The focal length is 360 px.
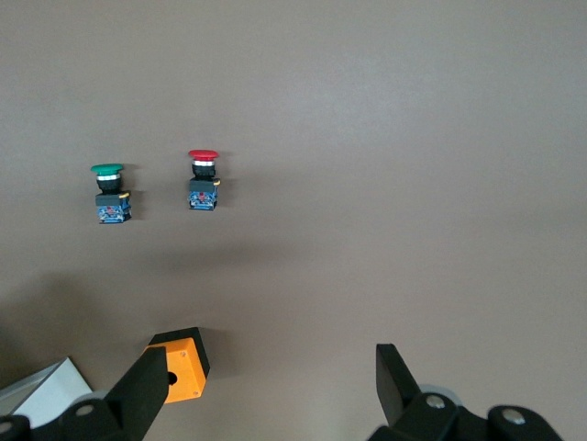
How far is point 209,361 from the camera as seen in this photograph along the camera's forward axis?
55.8 cm

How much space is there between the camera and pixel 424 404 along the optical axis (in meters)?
0.104

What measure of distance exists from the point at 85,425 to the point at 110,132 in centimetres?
46.1

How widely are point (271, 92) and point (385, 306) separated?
351 millimetres

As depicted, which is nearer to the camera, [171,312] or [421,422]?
[421,422]

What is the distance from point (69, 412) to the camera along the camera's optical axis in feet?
0.337

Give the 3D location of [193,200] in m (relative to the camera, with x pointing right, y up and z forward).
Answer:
(-0.135, 0.028, 0.472)

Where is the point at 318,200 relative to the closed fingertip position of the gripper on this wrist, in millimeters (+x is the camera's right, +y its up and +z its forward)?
(43, 90, 338)

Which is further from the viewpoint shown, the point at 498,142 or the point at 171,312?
the point at 171,312

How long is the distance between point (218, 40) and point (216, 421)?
578mm

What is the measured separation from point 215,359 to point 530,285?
0.500m

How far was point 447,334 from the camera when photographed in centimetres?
55.3

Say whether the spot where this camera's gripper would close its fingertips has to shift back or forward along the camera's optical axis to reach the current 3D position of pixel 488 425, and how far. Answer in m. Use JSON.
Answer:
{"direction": "back", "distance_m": 0.065}

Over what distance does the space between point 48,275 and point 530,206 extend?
2.339ft

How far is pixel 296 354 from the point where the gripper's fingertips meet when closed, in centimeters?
42.1

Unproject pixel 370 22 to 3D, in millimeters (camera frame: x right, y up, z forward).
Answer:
(95, 254, 449)

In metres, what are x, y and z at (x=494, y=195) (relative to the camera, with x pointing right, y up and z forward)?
(0.284, 0.038, 0.503)

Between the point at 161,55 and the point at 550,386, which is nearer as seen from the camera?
the point at 161,55

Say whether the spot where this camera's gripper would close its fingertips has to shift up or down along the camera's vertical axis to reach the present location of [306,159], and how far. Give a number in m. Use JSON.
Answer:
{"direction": "up", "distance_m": 0.146}

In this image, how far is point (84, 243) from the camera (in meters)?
0.511

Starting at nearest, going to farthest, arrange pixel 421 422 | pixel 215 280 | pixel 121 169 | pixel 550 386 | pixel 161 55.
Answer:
1. pixel 421 422
2. pixel 161 55
3. pixel 121 169
4. pixel 215 280
5. pixel 550 386

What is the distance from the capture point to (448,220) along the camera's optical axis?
1.675ft

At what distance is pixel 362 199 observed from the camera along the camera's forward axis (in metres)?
0.502

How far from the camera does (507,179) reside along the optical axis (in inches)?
19.60

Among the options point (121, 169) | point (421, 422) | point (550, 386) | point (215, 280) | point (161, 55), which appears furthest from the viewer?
point (550, 386)

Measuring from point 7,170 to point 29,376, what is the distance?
32.3cm

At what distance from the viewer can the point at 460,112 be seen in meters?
0.476
